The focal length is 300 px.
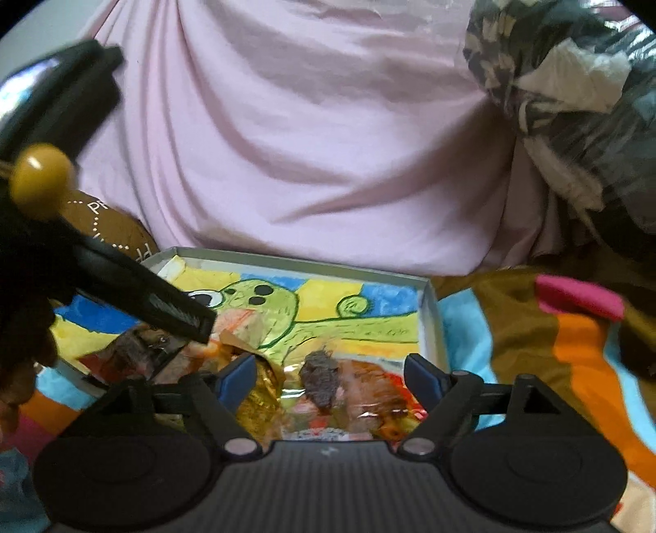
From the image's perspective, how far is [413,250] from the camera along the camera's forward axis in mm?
383

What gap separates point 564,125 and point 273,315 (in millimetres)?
374

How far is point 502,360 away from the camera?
199 mm

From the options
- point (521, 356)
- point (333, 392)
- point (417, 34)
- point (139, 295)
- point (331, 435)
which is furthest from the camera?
point (417, 34)

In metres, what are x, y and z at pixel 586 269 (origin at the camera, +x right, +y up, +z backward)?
(0.372, 0.021, -0.325)

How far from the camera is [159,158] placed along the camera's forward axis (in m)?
0.399

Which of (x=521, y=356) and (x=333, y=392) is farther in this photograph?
(x=521, y=356)

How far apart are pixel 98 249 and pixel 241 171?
357mm

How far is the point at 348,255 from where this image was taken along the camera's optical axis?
1.255 feet

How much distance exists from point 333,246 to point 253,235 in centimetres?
10.7

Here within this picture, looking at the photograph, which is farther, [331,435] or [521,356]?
[521,356]

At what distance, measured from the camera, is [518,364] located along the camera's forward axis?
193 mm

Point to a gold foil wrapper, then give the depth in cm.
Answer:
[263, 394], 17.5 cm

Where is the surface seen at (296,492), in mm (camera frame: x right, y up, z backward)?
(-6, -36, -43)

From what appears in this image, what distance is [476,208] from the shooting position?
0.405m

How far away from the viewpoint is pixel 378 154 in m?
0.390

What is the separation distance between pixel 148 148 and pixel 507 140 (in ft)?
1.917

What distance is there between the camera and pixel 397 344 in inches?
11.10
